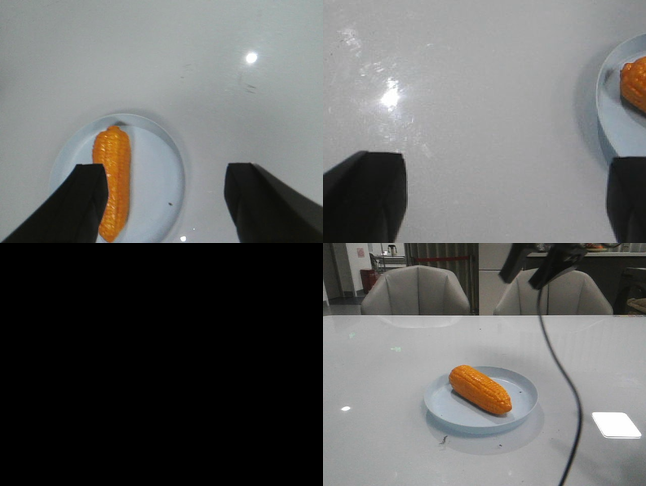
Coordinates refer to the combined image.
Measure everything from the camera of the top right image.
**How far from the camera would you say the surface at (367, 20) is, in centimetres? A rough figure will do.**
Approx. 42 centimetres

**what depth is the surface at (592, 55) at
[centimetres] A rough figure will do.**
Approx. 41 centimetres

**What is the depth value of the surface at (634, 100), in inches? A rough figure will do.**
Approx. 15 inches

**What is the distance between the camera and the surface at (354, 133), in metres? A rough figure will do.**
Approx. 0.36 metres

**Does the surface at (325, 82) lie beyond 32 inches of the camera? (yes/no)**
No

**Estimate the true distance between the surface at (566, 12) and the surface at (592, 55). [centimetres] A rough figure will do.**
Approx. 6 centimetres

